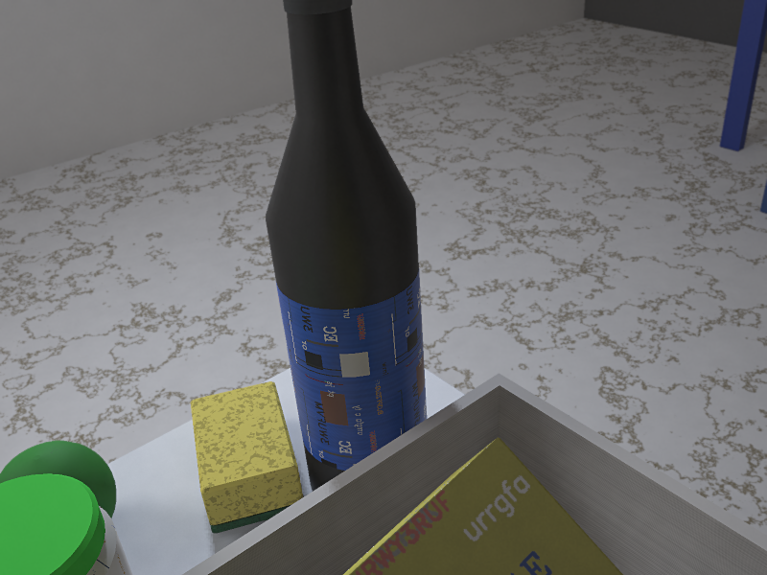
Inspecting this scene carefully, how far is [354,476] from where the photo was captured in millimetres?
379

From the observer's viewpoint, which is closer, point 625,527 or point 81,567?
point 81,567

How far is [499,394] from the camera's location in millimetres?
434

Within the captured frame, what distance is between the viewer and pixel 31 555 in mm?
308

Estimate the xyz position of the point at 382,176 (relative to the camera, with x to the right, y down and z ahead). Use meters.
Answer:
(-0.001, -0.052, 0.358)

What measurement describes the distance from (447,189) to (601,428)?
3.856ft

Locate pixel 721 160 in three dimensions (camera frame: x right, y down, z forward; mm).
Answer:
(1120, -421, 2526)

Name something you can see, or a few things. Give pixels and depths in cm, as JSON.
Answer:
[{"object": "bottle", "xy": [343, 256], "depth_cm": 35.6}]

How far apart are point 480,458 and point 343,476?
0.16m

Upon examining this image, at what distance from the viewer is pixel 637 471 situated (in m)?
0.37

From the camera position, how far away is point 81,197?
2633 millimetres

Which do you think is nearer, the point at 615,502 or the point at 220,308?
the point at 615,502

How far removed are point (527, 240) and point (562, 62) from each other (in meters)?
1.75

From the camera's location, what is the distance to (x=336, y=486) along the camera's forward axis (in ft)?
1.23

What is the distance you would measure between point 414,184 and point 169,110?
118.4 centimetres

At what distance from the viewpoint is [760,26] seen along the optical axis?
235.6 cm

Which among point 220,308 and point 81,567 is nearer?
point 81,567

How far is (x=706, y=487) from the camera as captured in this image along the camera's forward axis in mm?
1355
